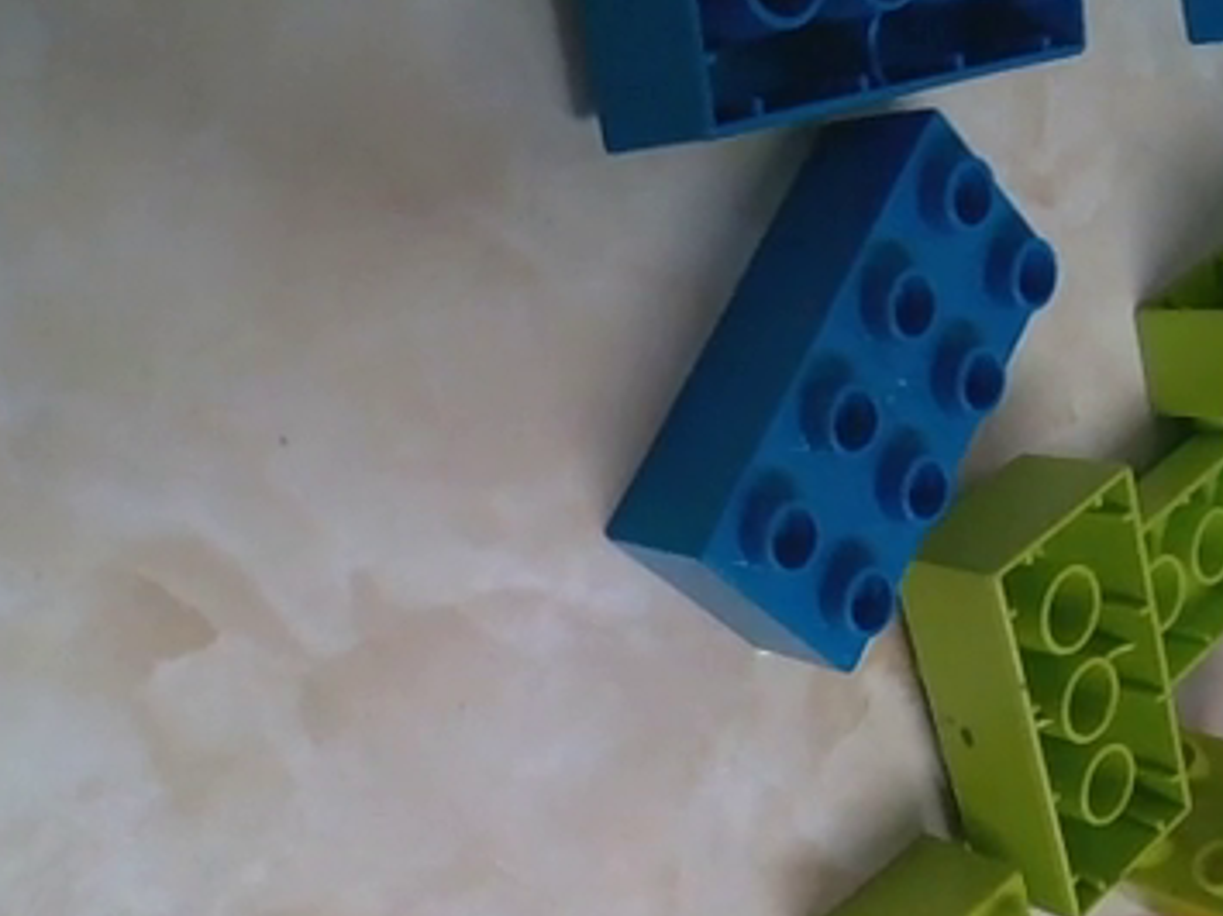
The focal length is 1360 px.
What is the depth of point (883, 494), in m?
0.168
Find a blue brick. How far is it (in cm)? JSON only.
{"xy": [787, 501], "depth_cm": 15.6}
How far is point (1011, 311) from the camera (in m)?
0.177
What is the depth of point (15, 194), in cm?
12.5
